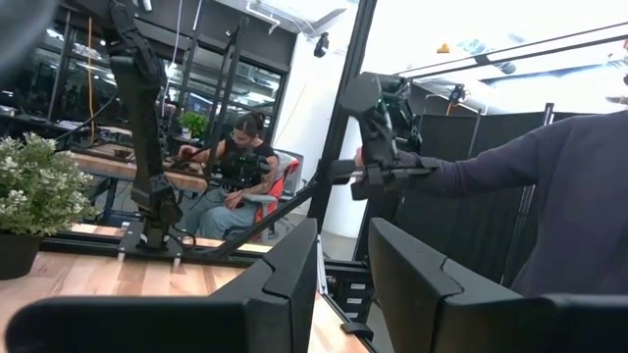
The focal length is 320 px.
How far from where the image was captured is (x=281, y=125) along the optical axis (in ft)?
11.960

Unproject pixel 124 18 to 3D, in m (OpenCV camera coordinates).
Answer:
(-0.316, -0.266, 0.518)

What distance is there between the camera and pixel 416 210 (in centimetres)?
235.8

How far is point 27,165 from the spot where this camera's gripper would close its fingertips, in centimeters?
55.4

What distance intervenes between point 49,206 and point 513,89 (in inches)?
149.35

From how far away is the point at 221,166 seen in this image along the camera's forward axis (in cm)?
211.7

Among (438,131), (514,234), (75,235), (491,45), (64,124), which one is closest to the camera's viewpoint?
(75,235)

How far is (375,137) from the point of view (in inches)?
23.88

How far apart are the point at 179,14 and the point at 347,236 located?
121.66 inches

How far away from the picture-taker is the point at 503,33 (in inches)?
102.78

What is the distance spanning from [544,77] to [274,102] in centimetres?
272.3

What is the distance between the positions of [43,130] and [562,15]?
4647 millimetres

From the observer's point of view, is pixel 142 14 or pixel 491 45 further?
pixel 142 14

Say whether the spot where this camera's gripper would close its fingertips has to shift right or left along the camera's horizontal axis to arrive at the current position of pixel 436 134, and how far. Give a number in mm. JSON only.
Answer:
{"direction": "right", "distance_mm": 862}

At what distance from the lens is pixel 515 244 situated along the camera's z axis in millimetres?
1653

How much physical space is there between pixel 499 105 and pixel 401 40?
1244mm

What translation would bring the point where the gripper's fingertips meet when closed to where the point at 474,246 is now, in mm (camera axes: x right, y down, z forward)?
(932, 379, 1778)

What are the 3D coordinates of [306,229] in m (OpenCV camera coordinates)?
(-0.003, 0.015, 0.095)

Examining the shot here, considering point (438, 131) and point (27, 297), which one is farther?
point (438, 131)

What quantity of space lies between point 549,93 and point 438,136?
5.031ft

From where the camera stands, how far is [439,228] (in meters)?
2.152

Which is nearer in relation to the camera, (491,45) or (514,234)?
(514,234)

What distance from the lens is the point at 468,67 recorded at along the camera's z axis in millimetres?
2619

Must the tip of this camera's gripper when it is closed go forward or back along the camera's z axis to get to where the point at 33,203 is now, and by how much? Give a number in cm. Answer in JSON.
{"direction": "forward", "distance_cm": 34.1}

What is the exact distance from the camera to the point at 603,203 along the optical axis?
0.483 meters

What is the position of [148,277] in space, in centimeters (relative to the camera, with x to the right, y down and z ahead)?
(-31.4, 18.4, 59.2)

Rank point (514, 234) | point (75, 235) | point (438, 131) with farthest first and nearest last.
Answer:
1. point (438, 131)
2. point (514, 234)
3. point (75, 235)
